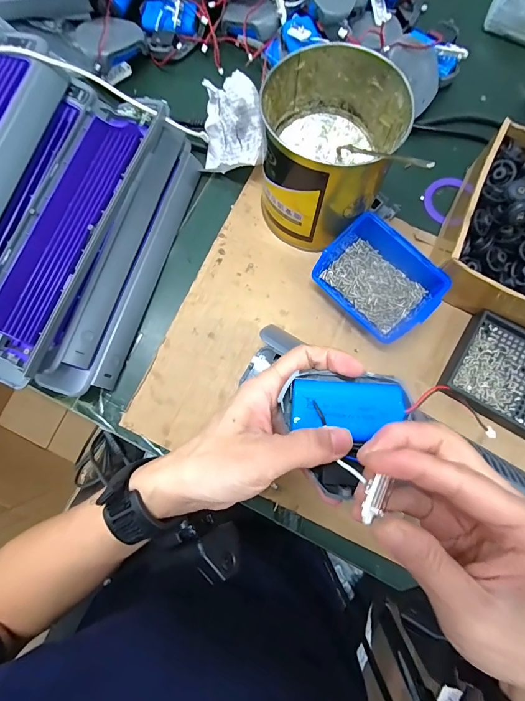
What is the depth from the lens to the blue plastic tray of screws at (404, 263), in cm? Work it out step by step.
Edges: (335, 239), (425, 320)
Real span across the line of sight ≈ 12.2 cm
Span in the image = √((425 − 335)² + (320 − 239)²) = 121 px
Focal length ≈ 350 px
Distance = focal length × real span / span in the image = 350 × 12.2 / 121 = 35.3 cm
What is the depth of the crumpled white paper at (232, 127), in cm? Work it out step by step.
Edges: (232, 72), (236, 168)
Real span across the line of sight ≈ 10.4 cm
Span in the image = √((236 − 232)² + (168 − 72)²) = 96 px
Distance = focal length × real span / span in the image = 350 × 10.4 / 96 = 37.9 cm
